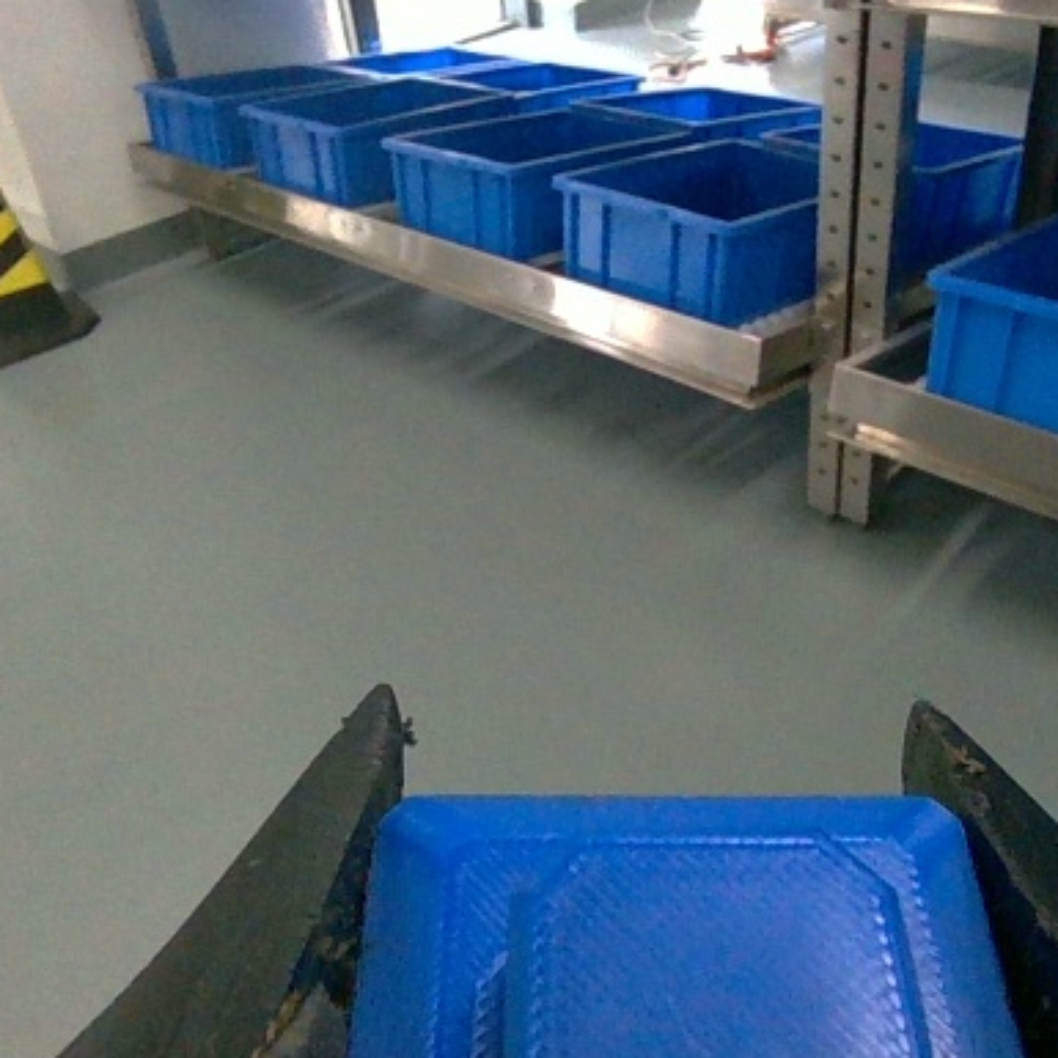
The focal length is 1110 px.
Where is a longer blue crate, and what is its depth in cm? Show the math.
Position in the image: (578, 954)
Opposite edges: (364, 957), (996, 957)
Span in pixels = 996 - 364 = 632 px
Actual span: about 3.7 cm
Depth = focal length * actual span / span in pixels = 1110 * 3.7 / 632 = 6.5 cm
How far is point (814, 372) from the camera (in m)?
1.630
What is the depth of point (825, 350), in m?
1.605
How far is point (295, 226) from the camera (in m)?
2.264
